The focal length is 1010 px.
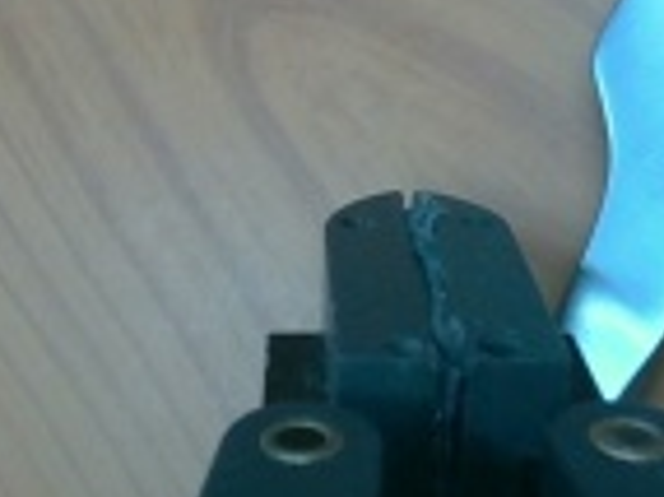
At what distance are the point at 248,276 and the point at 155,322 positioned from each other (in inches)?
0.54

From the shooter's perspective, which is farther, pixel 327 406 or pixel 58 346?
pixel 58 346

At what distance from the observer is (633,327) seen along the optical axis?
0.10 meters

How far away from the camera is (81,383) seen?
12.9cm

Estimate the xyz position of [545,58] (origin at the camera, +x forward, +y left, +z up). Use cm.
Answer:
(11.5, -2.4, 2.2)

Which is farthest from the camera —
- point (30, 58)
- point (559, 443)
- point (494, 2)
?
point (30, 58)

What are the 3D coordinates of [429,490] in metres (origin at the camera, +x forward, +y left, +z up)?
(0.077, -0.007, -0.018)

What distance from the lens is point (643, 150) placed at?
4.21 inches

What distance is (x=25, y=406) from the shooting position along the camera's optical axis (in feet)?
0.43

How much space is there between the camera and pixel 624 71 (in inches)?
4.34

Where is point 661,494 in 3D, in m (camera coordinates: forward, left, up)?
(0.064, -0.021, -0.016)

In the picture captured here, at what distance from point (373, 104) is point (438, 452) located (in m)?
0.06

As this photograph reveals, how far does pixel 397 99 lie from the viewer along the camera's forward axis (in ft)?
0.40

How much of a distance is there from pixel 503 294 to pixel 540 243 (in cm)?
3.0

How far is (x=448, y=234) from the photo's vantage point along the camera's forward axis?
0.09 m

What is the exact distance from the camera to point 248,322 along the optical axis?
12.1 cm

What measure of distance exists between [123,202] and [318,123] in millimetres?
29

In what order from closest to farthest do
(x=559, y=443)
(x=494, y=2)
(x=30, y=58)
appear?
(x=559, y=443) → (x=494, y=2) → (x=30, y=58)

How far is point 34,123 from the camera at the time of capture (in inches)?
5.65

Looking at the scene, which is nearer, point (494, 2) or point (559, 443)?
point (559, 443)

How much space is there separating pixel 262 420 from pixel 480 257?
2.5 centimetres

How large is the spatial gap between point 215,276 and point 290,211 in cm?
1.2

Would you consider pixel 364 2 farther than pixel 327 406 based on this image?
Yes
